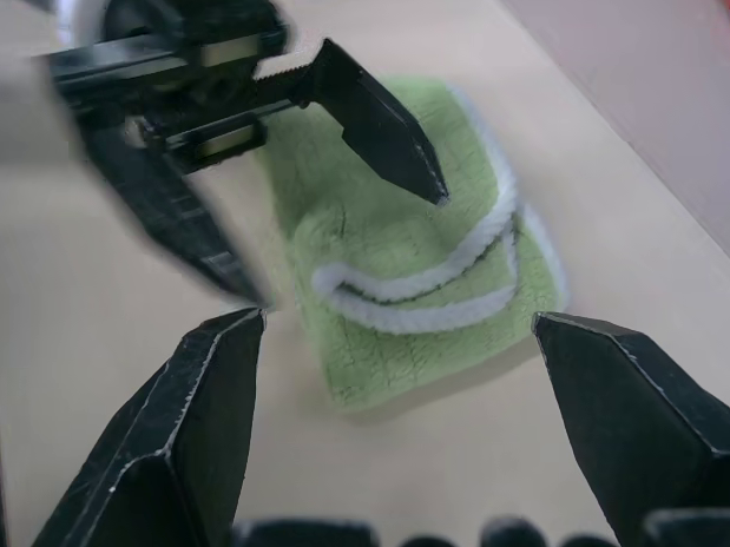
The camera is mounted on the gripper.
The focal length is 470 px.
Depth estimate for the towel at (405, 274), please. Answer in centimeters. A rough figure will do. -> The depth is 21 cm.
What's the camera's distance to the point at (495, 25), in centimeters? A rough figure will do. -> About 36 cm from the camera.
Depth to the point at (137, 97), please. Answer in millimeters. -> It's roughly 132 mm from the lens.
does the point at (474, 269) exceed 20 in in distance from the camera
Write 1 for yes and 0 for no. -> 0
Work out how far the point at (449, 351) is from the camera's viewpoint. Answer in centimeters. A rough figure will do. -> 21 cm from the camera.
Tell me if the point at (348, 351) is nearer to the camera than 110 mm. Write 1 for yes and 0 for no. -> 0
